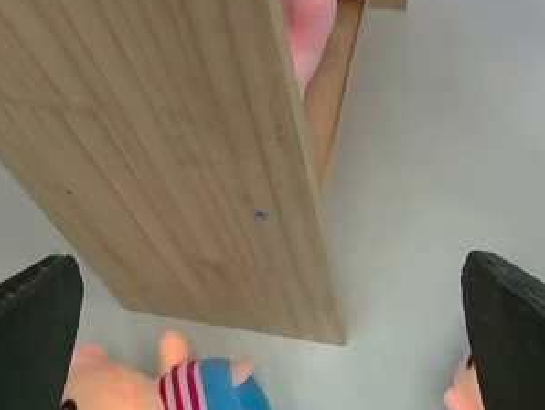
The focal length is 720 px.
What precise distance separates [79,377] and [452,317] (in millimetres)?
298

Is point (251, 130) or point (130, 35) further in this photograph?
point (251, 130)

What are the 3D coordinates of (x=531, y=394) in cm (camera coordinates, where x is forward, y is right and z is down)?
(11.0, 3.9, 2.9)

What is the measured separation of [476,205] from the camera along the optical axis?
63.8 cm

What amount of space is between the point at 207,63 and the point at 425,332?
355 mm

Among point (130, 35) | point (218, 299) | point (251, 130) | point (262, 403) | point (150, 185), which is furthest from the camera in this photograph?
point (218, 299)

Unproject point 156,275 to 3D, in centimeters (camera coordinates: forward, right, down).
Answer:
(55.4, -9.0, 5.4)

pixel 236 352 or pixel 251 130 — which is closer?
pixel 251 130

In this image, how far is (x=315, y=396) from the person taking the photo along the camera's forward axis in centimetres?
57.6

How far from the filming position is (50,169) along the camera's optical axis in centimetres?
43.8

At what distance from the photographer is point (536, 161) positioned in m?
0.650

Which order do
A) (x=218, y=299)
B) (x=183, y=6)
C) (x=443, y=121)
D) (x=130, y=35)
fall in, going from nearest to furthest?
(x=183, y=6)
(x=130, y=35)
(x=218, y=299)
(x=443, y=121)

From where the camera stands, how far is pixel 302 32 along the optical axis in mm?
401

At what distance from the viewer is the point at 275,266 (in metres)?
0.487

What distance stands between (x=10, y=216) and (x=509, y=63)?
1.728ft

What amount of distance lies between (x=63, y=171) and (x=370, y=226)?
304mm

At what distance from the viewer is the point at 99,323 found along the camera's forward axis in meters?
0.642

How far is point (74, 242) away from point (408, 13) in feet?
1.463

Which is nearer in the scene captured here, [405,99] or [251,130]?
[251,130]

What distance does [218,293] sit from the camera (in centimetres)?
55.6

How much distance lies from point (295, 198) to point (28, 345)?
0.288 meters

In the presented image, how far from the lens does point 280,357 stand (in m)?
0.597

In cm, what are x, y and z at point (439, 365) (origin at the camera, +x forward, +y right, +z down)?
(57.1, 13.2, 12.6)
